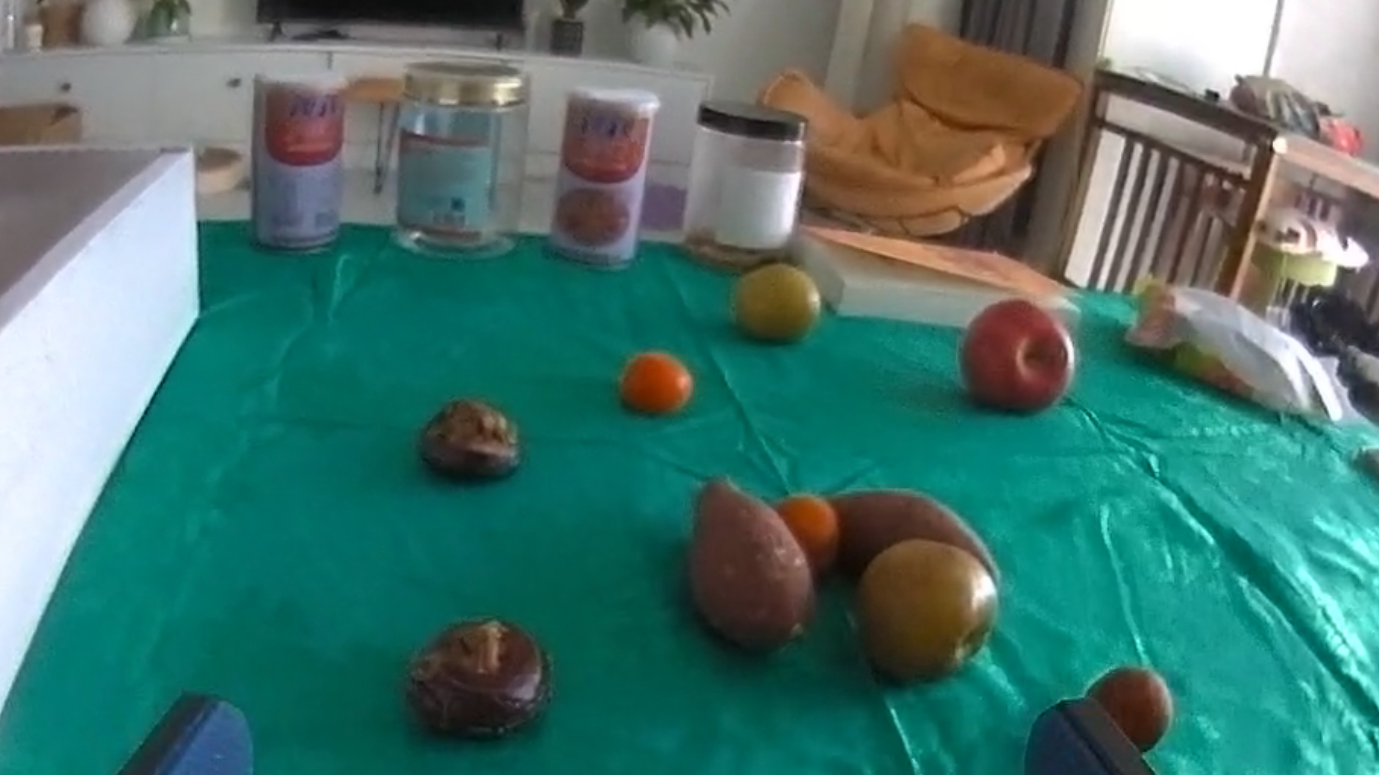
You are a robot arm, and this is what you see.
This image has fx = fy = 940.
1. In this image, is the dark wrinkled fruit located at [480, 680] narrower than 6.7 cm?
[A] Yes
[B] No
A
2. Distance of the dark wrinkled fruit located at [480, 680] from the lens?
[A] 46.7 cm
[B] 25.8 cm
B
